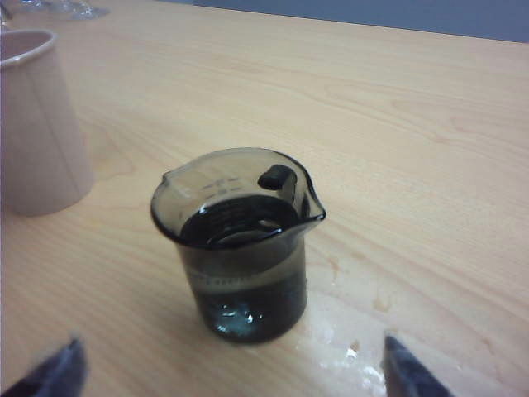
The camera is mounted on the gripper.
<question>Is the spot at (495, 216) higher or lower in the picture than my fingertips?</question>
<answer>Higher</answer>
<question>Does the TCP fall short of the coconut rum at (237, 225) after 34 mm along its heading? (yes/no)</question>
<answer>Yes</answer>
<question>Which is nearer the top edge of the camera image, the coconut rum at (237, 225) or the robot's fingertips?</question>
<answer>The coconut rum at (237, 225)</answer>
